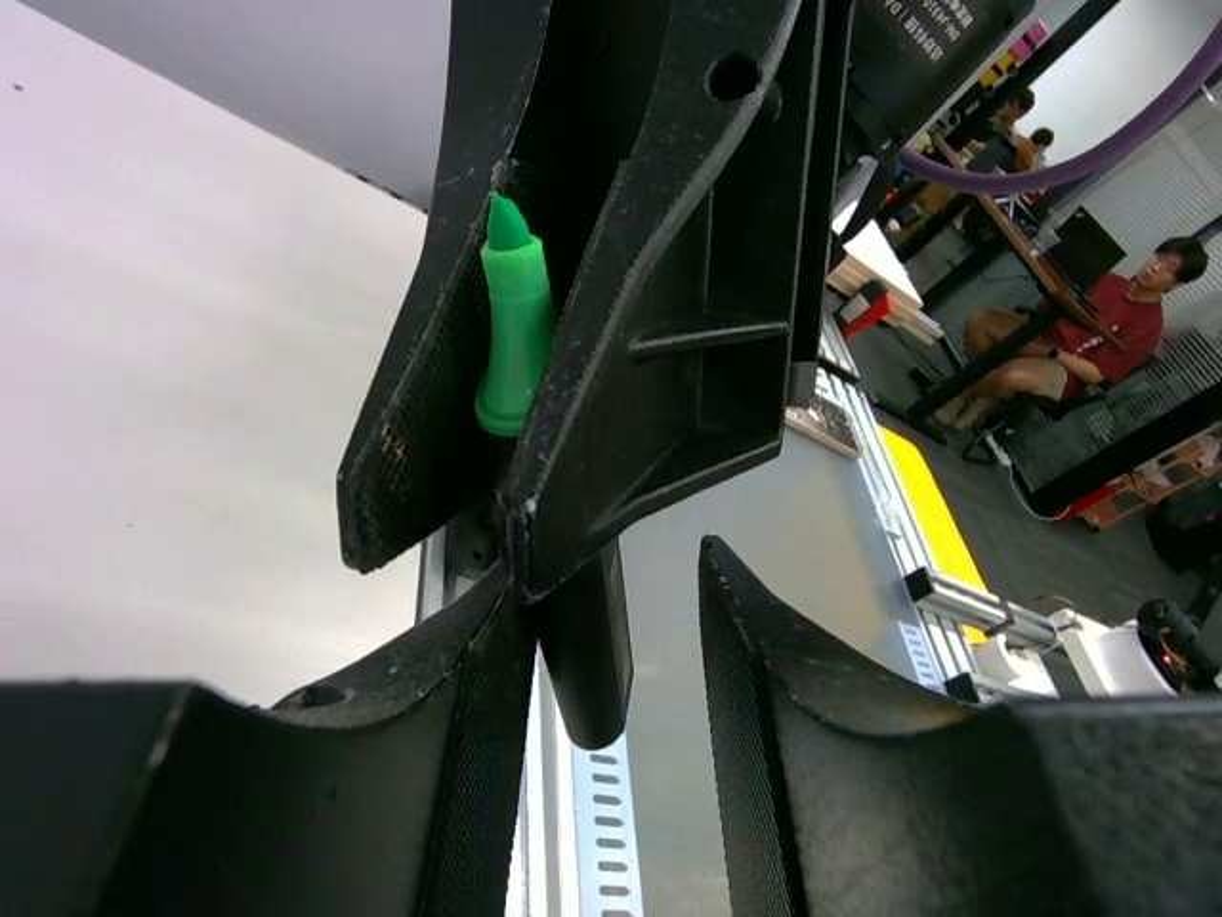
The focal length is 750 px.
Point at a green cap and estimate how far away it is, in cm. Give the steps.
Position in the image: (516, 266)
Edge pixels: (512, 436), (521, 215)
Size in pixels = √((521 − 512)² + (436 − 215)²) = 221 px
Physical size ≈ 3.1 cm
Distance from the camera = focal length × physical size / size in pixels = 750 × 3.1 / 221 = 10.5 cm
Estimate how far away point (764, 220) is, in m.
0.13
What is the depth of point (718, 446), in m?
0.13
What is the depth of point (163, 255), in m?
0.43
